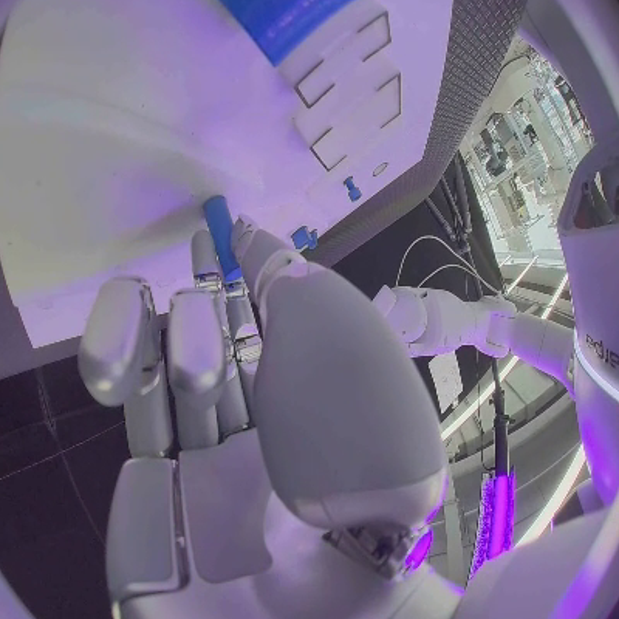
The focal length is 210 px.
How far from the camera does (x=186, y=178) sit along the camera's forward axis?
0.308 ft

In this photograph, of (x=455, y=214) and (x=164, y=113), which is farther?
(x=455, y=214)

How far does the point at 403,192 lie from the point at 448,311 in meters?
0.22

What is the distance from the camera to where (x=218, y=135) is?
0.09 m

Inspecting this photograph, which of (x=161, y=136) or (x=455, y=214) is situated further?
(x=455, y=214)

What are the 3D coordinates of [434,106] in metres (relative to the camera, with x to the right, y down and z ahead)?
(0.137, -0.168, 0.160)

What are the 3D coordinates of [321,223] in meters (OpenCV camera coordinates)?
(0.018, -0.099, 0.292)

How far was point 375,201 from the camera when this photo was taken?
14.40 inches

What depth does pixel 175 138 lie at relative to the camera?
72mm

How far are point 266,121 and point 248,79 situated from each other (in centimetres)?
2.8

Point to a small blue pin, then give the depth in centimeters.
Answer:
(220,234), 11.7 centimeters

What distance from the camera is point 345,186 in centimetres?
22.7

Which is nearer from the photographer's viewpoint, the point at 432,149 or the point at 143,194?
the point at 143,194

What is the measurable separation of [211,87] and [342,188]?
185mm

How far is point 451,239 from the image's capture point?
662 millimetres

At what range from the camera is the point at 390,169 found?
25.4 cm

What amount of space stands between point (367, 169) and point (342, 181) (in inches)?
1.31

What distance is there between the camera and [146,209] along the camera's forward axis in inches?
3.51
